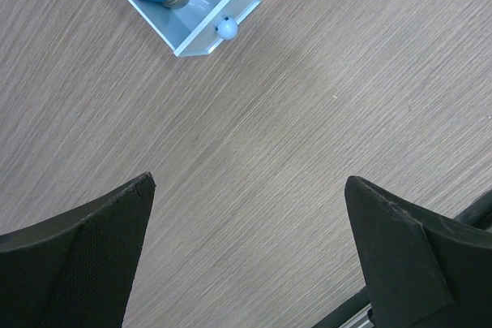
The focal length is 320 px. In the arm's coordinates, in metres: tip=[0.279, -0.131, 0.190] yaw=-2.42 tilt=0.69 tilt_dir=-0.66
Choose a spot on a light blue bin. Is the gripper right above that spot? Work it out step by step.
Light blue bin: pixel (186, 22)
Going straight down, the gripper lands at: (281, 122)
Error right in the picture ≈ -0.092 m
Error up in the picture ≈ 0.097 m
Picture right, in the arm's axes = (cos(yaw), sin(yaw)) = (cos(-2.42), sin(-2.42)) = (-0.751, -0.661)
Picture up, in the arm's axes = (-sin(yaw), cos(yaw)) = (0.661, -0.751)
Move = error right × picture right + error up × picture up = -0.092 × (-0.751, -0.661) + 0.097 × (0.661, -0.751) = (0.133, -0.012) m
Target = tip + move = (0.279, -0.131) + (0.133, -0.012) = (0.412, -0.143) m
Distance to move = √(0.133² + (-0.012)²) = 0.134 m
Lined up (within 0.02 m)? 0.134 ≥ 0.02, so no
